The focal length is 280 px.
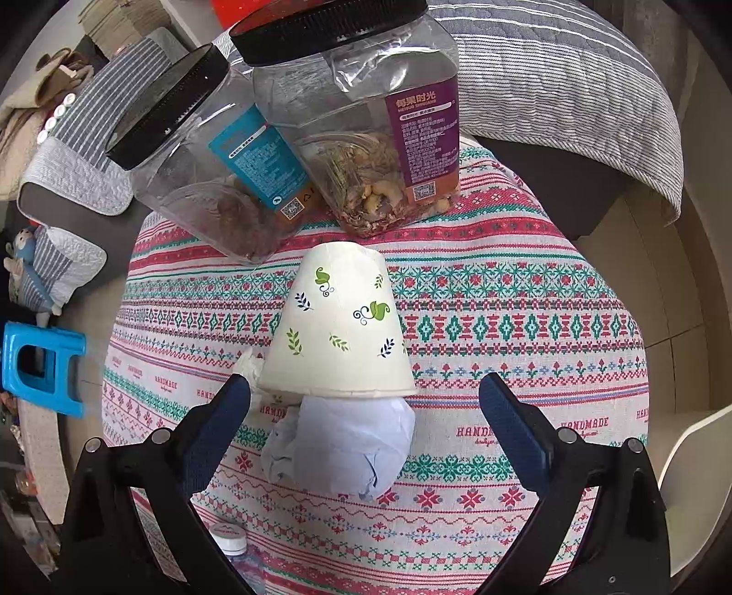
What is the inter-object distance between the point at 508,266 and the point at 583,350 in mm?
80

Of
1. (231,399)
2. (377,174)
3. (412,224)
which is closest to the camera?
(231,399)

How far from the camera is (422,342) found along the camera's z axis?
0.177 meters

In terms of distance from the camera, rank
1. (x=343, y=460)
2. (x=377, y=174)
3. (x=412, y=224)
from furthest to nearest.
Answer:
1. (x=412, y=224)
2. (x=377, y=174)
3. (x=343, y=460)

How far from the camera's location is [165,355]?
22.7 centimetres

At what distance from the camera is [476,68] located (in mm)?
148

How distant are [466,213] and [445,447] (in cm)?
16.3

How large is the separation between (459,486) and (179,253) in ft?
1.088

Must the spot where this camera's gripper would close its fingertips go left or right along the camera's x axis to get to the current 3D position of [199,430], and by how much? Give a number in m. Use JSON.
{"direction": "left", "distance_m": 0.052}

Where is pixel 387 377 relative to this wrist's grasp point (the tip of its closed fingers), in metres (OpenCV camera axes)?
(0.009, 0.001, 0.001)

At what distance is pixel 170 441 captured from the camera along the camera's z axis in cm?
6.0

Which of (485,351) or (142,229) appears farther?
(142,229)

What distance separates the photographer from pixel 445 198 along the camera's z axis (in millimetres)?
183

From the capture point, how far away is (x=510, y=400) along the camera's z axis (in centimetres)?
8.4

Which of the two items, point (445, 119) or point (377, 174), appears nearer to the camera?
point (445, 119)

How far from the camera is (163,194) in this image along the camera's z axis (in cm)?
12.6

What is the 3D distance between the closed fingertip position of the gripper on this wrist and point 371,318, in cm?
2.9

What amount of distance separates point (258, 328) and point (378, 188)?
0.442 feet

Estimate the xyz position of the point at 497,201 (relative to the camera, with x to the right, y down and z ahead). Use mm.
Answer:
(95, -71, 181)

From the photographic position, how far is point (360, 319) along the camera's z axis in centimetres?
13.7

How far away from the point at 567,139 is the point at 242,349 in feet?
1.116

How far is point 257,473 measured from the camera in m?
0.179

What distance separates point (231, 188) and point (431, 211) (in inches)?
5.42

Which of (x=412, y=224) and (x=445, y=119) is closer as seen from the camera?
(x=445, y=119)

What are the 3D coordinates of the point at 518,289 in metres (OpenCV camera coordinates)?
(0.099, -0.006, 0.166)

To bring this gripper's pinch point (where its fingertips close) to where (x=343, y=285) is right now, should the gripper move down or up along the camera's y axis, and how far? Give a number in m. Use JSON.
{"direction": "up", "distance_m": 0.043}

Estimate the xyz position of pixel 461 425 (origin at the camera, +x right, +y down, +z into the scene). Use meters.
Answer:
(0.060, 0.079, 0.157)
